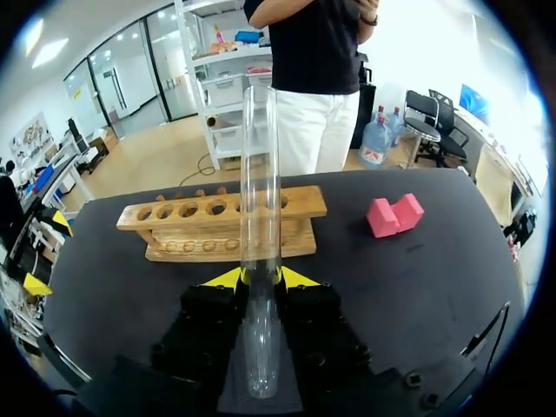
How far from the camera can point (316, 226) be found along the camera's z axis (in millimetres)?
253

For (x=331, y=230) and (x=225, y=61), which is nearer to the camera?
(x=331, y=230)

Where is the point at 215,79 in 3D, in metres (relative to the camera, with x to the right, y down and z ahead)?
(-0.354, -0.859, 1.043)

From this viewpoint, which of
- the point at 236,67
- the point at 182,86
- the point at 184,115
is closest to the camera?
the point at 236,67

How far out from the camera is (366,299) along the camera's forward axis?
173 millimetres

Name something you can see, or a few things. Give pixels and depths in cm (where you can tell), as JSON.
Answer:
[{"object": "light wooden tube rack", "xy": [201, 227]}, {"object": "pink notched foam block", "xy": [391, 215], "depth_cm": 20.4}, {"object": "clear glass test tube", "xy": [259, 217]}]

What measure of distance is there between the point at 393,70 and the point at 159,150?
3082mm

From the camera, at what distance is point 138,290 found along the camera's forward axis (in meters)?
0.194

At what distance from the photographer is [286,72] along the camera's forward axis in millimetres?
504

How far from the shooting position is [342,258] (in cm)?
21.5

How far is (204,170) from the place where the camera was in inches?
66.67

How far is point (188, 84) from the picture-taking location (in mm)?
2521

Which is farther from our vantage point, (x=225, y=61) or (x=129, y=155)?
(x=129, y=155)

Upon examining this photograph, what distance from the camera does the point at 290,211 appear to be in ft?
0.542

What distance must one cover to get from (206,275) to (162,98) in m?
3.495

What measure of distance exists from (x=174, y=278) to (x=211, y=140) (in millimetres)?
1402

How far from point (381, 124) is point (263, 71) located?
105.4 cm

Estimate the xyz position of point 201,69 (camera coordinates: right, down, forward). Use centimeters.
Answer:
(-61.2, -123.9, 131.2)
